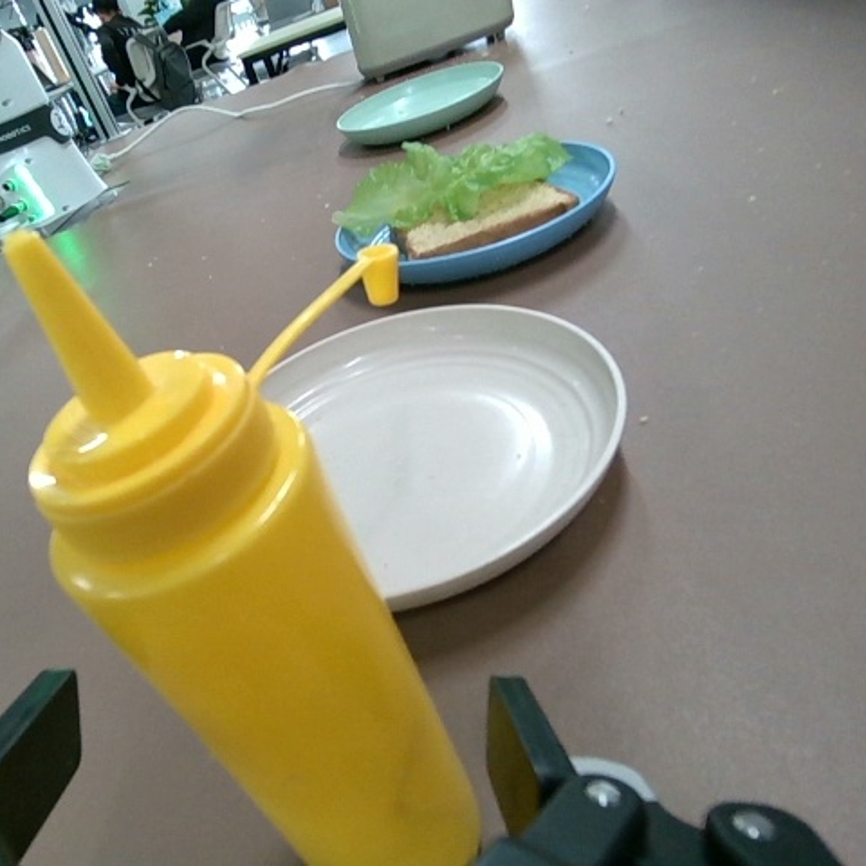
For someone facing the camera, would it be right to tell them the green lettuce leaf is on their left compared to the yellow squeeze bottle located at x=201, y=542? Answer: yes
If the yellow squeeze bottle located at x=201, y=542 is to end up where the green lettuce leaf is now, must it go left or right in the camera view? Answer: right
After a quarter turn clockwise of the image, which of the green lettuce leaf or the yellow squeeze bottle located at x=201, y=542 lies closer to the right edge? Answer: the green lettuce leaf
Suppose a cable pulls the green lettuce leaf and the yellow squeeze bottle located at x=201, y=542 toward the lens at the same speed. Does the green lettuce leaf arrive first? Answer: no
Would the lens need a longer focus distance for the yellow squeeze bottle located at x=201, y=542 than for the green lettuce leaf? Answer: no
